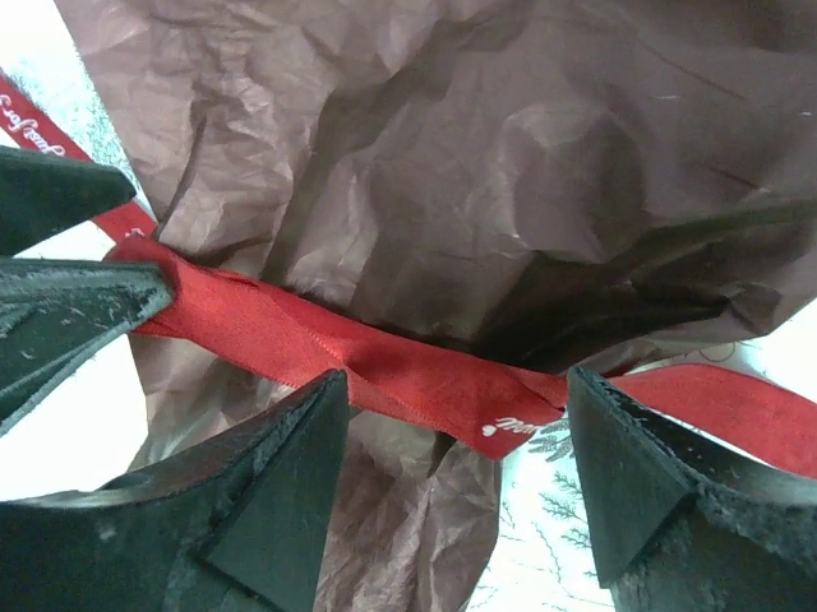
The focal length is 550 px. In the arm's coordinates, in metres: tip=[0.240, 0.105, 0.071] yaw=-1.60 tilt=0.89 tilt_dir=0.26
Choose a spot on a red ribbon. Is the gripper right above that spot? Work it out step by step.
Red ribbon: pixel (456, 394)
Going straight down, the gripper lands at: (460, 378)
Offset right in the image ≈ -0.002 m
Offset up in the image ≈ -0.005 m
Image right, in the arm's axes = (cos(yaw), sin(yaw)) = (cos(-1.60), sin(-1.60)) = (-0.029, -1.000)
Image up, in the arm's axes = (-sin(yaw), cos(yaw)) = (1.000, -0.029)
Move = offset right * image right + offset up * image up = -0.002 * (-0.029, -1.000) + (-0.005) * (1.000, -0.029) = (-0.005, 0.002) m
Goal = tip + move = (0.240, 0.105) + (-0.005, 0.002) = (0.235, 0.107) m
Distance to move = sqrt((-0.005)^2 + 0.002^2) = 0.005 m
Lined up (within 0.02 m)? 0.005 < 0.02, so yes
